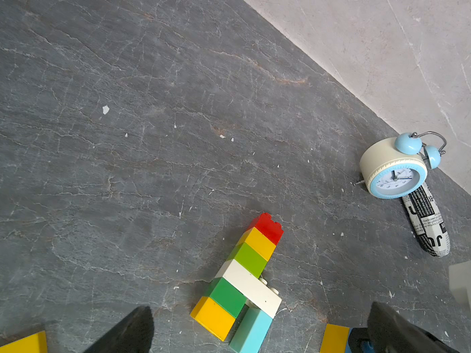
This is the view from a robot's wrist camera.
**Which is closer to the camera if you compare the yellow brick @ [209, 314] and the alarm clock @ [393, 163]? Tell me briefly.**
The yellow brick, it seems.

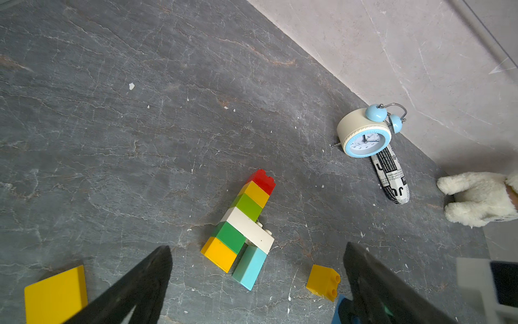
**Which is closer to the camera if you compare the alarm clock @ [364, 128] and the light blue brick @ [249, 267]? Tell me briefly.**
The light blue brick, it seems.

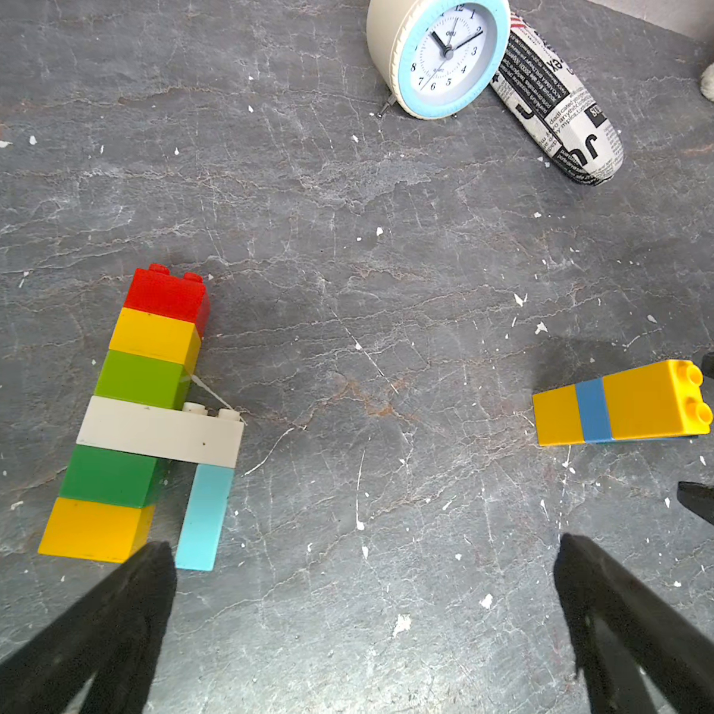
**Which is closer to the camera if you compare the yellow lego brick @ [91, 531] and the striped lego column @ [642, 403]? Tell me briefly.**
The yellow lego brick, it seems.

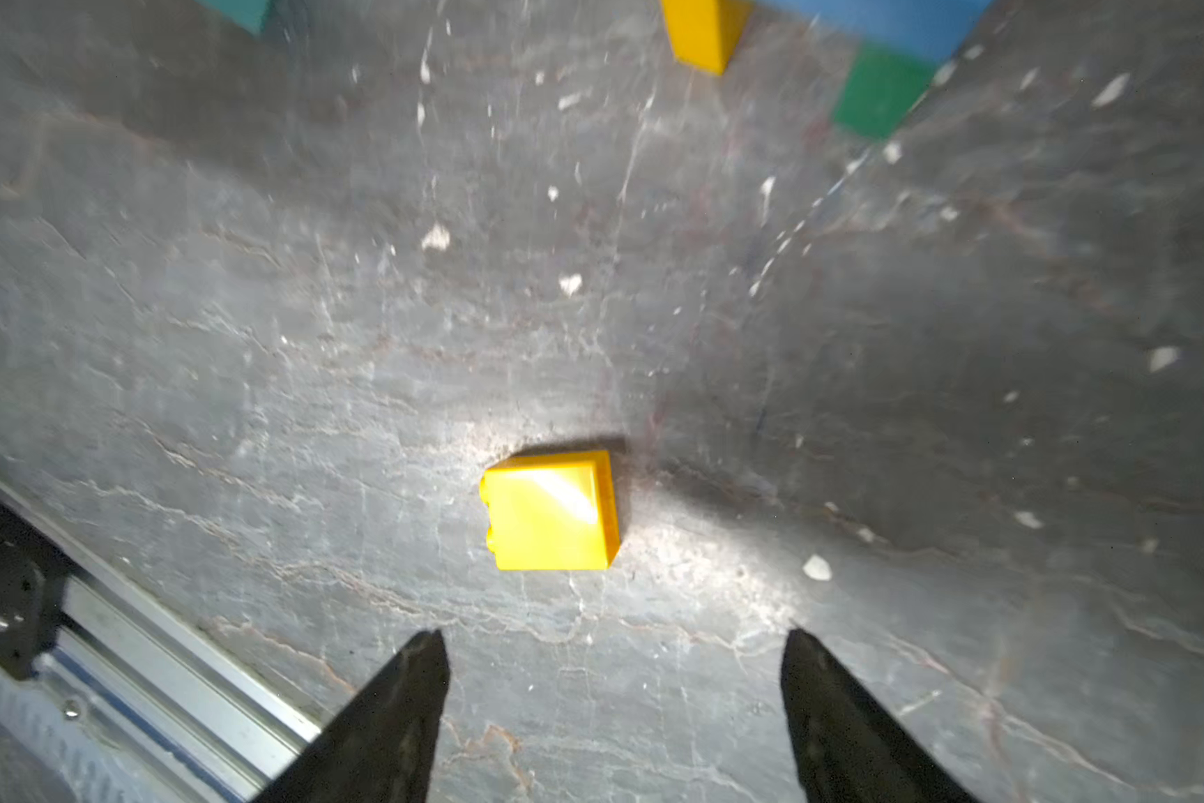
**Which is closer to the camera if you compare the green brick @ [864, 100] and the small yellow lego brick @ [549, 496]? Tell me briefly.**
The green brick, it seems.

